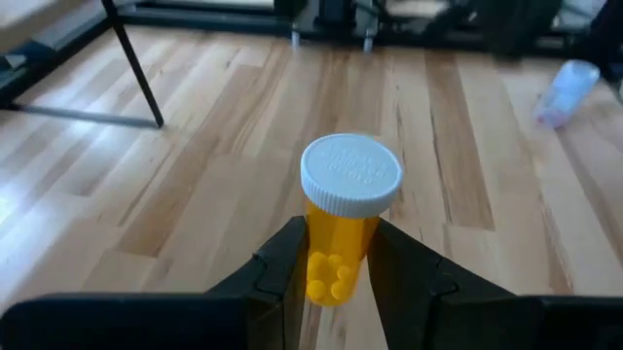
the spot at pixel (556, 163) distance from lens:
31 centimetres.
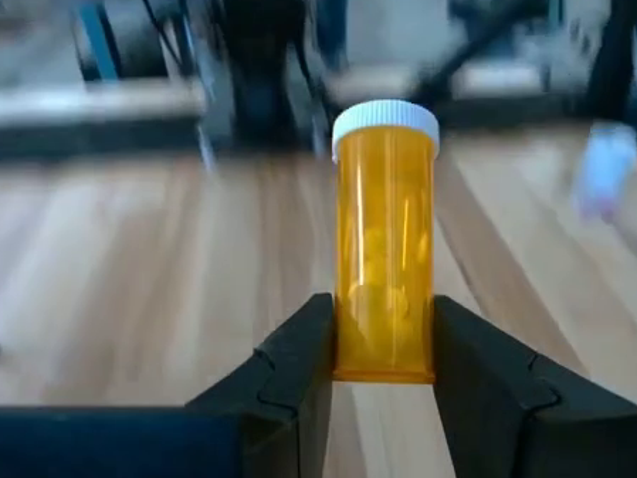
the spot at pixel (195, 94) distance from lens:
56 centimetres.
